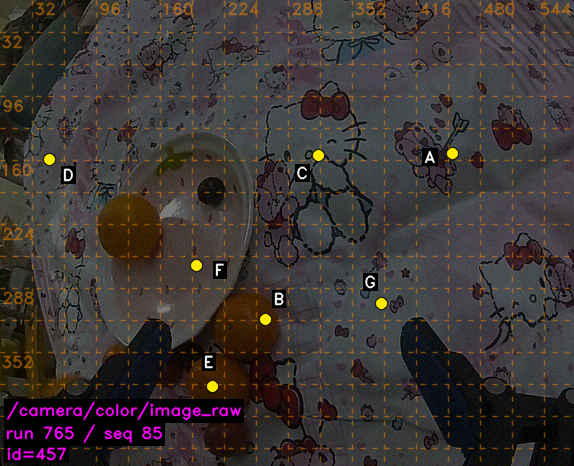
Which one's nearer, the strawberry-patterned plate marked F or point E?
Point E

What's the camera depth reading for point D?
41.8 cm

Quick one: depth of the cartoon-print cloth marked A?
17.0 cm

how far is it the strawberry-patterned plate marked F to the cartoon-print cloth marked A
20.8 cm

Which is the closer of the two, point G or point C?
Point G

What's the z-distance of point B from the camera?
18.7 cm

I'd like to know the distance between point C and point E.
16.9 cm

